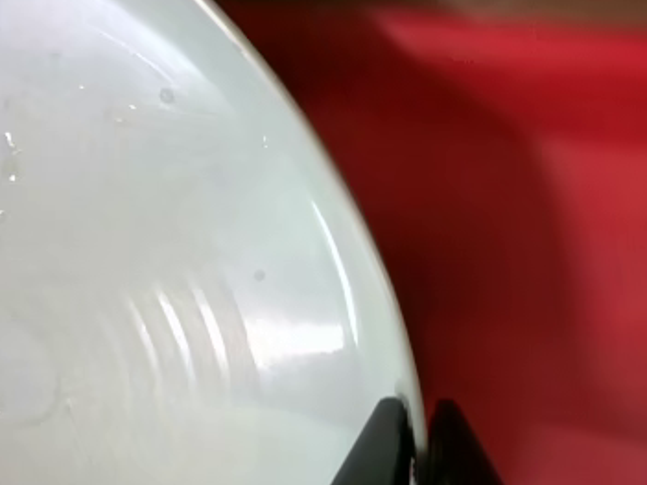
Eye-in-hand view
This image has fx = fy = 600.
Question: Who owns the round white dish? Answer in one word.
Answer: Unknown

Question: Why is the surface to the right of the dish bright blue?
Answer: It isn't blue; the surface to the right of the dish is red.

Question: Is the distance from the camera to the point at column 105, row 135 smaller than the distance from the camera to the point at column 445, row 26?
Answer: No.

Question: How much distance separates the camera from the plate near column 76, row 246? A rough figure will do. Reply in plain English.
Answer: The plate near column 76, row 246 appears at a camera distance of 128 mm.

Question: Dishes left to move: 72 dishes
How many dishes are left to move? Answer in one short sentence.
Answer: There are 72 dishes left to move.

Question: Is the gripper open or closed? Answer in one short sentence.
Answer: The gripper is closed on the rim of the dish, with its fingertips on either side of it.

